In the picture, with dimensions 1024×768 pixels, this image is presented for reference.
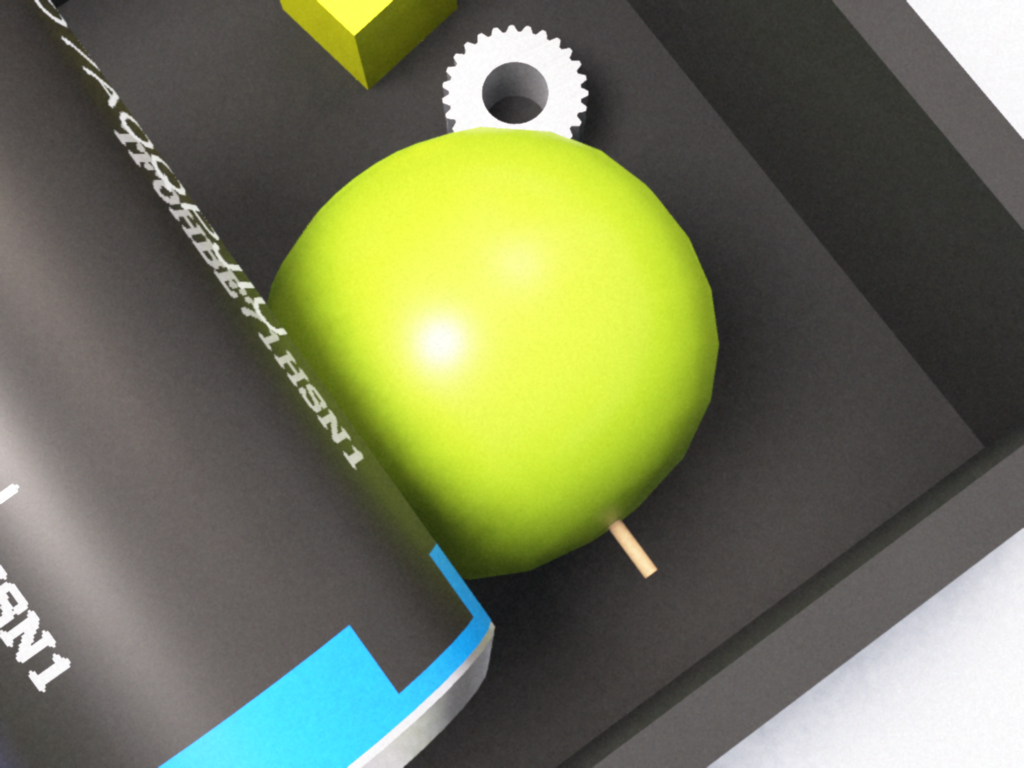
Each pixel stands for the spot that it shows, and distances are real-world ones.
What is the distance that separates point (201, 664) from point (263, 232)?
13.9 centimetres

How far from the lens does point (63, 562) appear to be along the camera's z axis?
6.76 inches

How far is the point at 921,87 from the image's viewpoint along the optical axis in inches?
8.85

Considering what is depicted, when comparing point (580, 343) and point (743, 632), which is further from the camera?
point (743, 632)

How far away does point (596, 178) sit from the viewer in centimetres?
23.0

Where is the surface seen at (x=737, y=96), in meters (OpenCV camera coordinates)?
(0.043, -0.055, 0.286)

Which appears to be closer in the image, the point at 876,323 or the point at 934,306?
the point at 934,306

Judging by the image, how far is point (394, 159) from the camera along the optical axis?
0.236 m

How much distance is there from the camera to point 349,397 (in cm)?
22.0

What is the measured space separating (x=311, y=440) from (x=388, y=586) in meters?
0.021

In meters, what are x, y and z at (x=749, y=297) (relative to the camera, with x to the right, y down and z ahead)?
(0.046, -0.017, 0.293)

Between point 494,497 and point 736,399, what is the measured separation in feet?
0.272

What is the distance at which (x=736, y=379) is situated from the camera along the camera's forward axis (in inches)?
11.39

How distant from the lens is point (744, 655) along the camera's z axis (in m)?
0.207

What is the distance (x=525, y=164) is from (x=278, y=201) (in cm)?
8.6

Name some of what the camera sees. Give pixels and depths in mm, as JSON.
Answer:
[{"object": "gear", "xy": [516, 76], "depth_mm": 293}]

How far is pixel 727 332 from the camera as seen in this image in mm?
291

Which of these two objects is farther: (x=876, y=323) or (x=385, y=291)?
(x=876, y=323)
